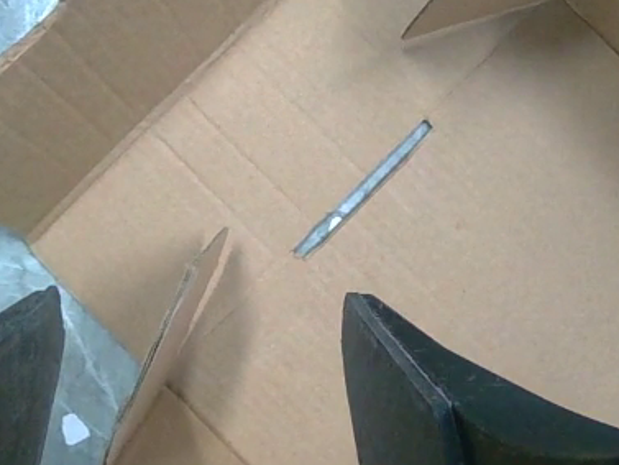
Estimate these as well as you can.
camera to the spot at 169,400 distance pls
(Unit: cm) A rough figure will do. Its depth is about 23cm.
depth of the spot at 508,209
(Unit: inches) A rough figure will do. The spot at 508,209 sits about 9in away.
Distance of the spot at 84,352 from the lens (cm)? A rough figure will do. The depth is 22cm.
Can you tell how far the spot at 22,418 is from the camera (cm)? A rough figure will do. That's 12cm.
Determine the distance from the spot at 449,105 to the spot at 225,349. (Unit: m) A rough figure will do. About 0.11m.
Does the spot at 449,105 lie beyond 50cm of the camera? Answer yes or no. no
